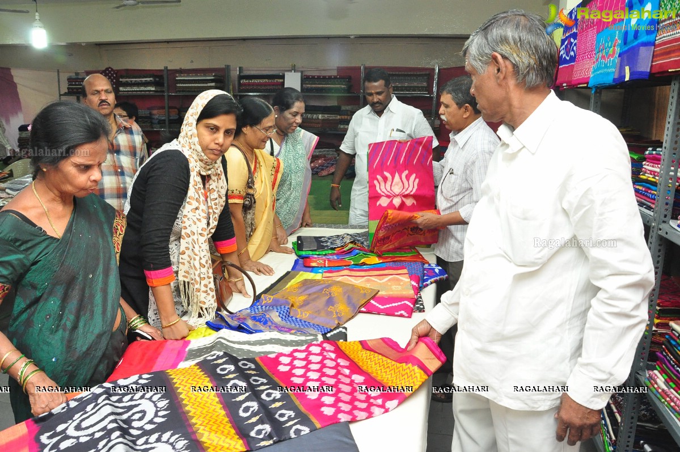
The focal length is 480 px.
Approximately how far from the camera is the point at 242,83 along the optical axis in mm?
6602

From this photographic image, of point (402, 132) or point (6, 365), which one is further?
point (402, 132)

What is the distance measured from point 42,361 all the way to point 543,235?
4.61 ft

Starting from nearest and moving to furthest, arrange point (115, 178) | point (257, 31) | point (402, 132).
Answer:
point (115, 178)
point (402, 132)
point (257, 31)

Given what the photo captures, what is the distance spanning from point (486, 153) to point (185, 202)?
1.49m

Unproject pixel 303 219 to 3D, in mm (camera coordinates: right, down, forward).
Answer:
(-280, -53, 3711)

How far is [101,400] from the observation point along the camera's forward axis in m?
1.19

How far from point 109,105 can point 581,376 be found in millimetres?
3252

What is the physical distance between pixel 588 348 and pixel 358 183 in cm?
282

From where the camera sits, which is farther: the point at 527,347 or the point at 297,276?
the point at 297,276

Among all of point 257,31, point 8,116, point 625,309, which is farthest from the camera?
point 8,116

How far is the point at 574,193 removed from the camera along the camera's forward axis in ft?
3.64

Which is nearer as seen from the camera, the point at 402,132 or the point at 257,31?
the point at 402,132

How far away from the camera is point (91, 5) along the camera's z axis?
702cm

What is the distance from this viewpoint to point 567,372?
49.3 inches

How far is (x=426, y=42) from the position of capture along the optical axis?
20.5 feet

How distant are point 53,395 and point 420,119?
321 centimetres

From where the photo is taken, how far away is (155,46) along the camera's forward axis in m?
7.17

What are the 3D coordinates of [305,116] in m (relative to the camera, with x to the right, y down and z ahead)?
(-0.46, -1.45, 6.38)

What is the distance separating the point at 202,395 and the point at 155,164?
0.91 meters

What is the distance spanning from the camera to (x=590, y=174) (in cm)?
108

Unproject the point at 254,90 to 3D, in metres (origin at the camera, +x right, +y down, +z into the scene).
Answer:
(-1.16, -1.84, 6.52)

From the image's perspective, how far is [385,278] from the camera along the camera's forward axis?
2.43 m
